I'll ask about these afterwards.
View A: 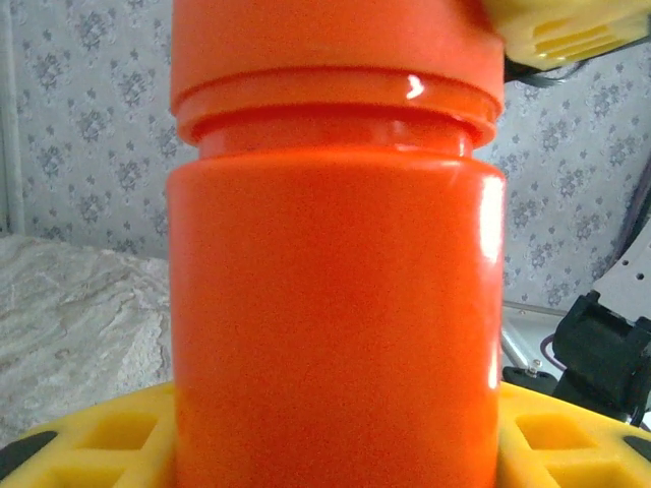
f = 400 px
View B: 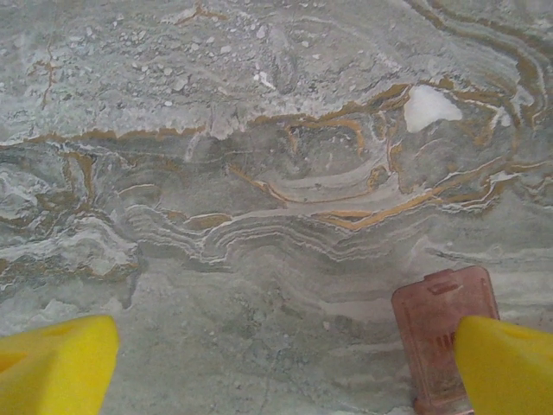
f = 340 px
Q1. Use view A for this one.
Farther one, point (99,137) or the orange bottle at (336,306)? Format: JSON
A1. {"estimate": "point (99,137)"}

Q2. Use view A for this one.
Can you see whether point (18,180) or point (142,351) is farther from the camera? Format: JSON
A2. {"estimate": "point (18,180)"}

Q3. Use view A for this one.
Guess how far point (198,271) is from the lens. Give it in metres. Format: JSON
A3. {"estimate_m": 0.050}

